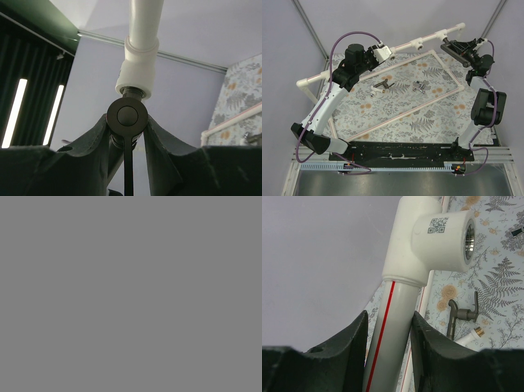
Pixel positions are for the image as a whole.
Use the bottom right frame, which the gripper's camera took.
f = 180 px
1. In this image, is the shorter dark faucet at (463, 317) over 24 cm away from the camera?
Yep.
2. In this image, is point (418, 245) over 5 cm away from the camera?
Yep.
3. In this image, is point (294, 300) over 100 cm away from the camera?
Nope.
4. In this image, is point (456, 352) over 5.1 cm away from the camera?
Yep.
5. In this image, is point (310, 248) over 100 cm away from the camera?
Nope.
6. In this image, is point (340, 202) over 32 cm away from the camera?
Yep.
